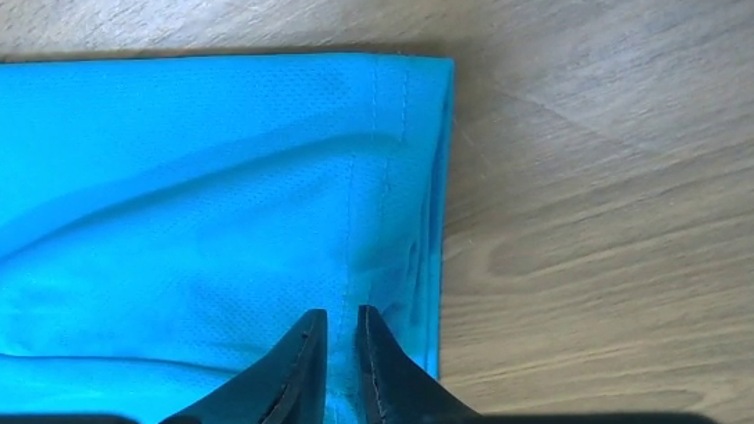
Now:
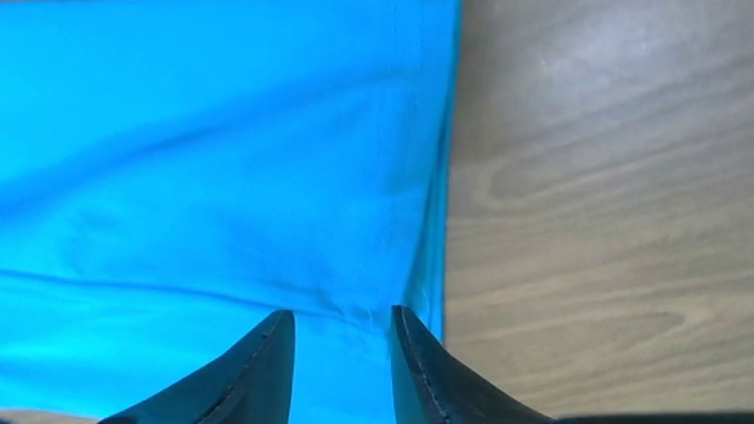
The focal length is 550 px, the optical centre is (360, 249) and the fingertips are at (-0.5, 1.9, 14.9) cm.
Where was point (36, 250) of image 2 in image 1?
out of view
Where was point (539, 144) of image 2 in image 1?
[545, 220]
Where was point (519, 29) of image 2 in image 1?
[521, 99]
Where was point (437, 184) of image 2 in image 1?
[430, 262]
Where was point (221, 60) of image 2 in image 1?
[181, 128]
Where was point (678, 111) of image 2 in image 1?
[701, 186]
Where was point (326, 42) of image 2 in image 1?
[299, 109]
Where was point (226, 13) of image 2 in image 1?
[184, 79]
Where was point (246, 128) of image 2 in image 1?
[211, 197]
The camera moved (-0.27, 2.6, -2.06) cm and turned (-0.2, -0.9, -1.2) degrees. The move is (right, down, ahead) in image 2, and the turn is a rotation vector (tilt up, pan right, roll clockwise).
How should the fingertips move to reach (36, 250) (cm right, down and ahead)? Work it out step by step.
In image 1: out of view, so can't triangulate
Estimated depth ≈ 23.2 cm
Right of the camera = (x − centre x) × depth / focal length = (36 − 360) × 23.2 / 550 = -13.7 cm
Down from the camera = (y − centre y) × depth / focal length = (250 − 249) × 23.2 / 550 = 0.0 cm
Offset = (right, down, depth) − fingertips = (-13.7, 0.0, 23.2) − (-0.5, 1.9, 14.9) = (-13.2, -1.9, 8.3) cm
Would closing now pinch that exact spot? no
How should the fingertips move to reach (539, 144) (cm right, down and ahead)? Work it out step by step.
In image 1: (545, 220)
Lens distortion: small
With the camera's turn undone = (545, 220) rotated by (0.2, 0.9, 1.2) degrees = (555, 222)
Parallax in y = 222 − 144 = 78 px
Pixels from centre = 222 − 249 = -27 px
Depth = (focal length × move down − pixels from centre × move ahead) / parallax = (550 × 2.6 − (-27) × (-2.06)) / 78 = (1430 − 55.62) / 78 = 1374.38 / 78 = 17.6 cm
Right of the camera = (x − centre x) × depth / focal length = (539 − 360) × 17.6 / 550 = 5.7 cm
Down from the camera = (y − centre y) × depth / focal length = (144 − 249) × 17.6 / 550 = -3.4 cm
Offset = (right, down, depth) − fingertips = (5.7, -3.4, 17.6) − (-0.5, 1.9, 14.9) = (6.2, -5.3, 2.7) cm
Would closing now pinch that exact spot? no
